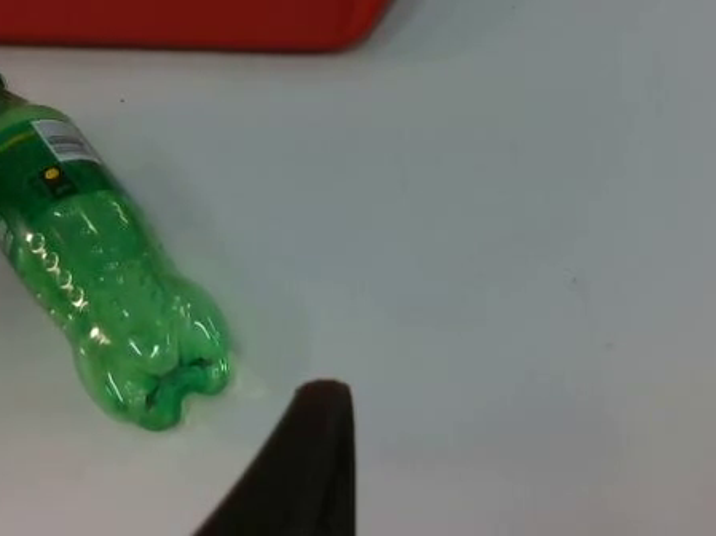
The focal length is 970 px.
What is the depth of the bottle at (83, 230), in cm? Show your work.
True size ≈ 5.7 cm
Opposite edges: (18, 271), (131, 202)
Size in pixels = √((131 − 18)² + (271 − 202)²) = 132 px
Distance from the camera = focal length × true size ÷ size in pixels = 970 × 5.7 ÷ 132 = 41.9 cm
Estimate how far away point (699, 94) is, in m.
0.53
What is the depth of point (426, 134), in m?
0.53
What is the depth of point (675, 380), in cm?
42.5
